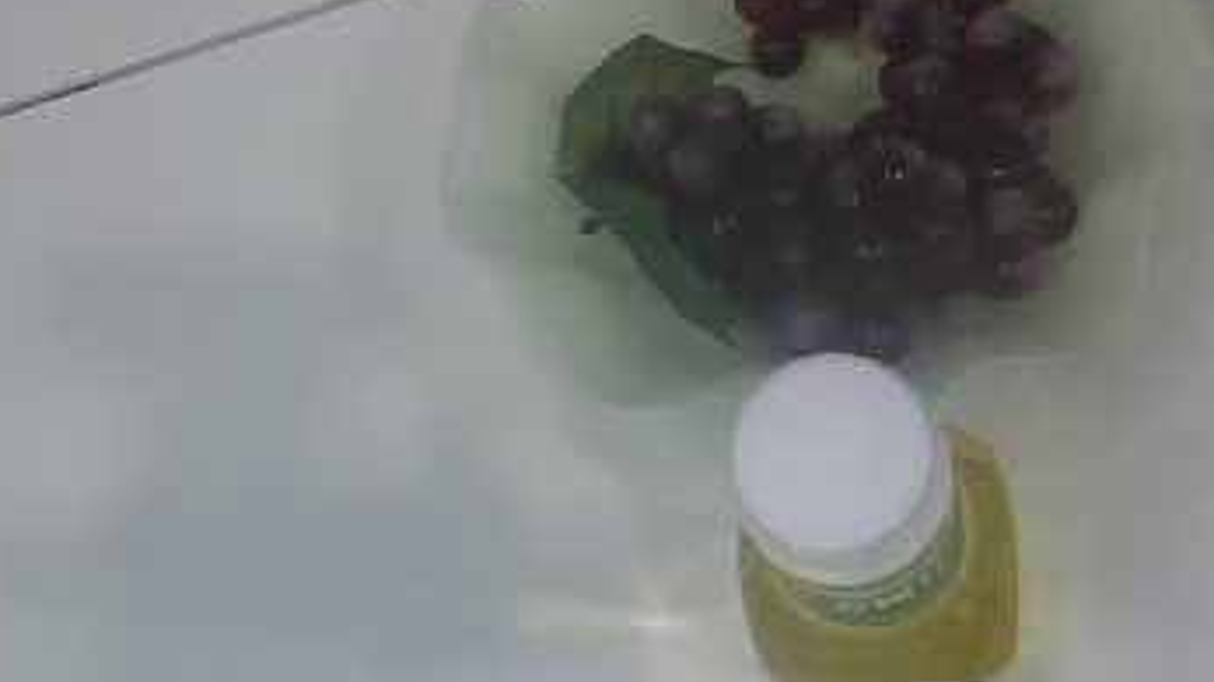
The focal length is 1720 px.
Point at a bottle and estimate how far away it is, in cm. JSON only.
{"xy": [876, 512], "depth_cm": 30.5}
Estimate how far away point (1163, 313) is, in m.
0.515
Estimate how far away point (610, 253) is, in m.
0.533
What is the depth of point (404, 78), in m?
0.610
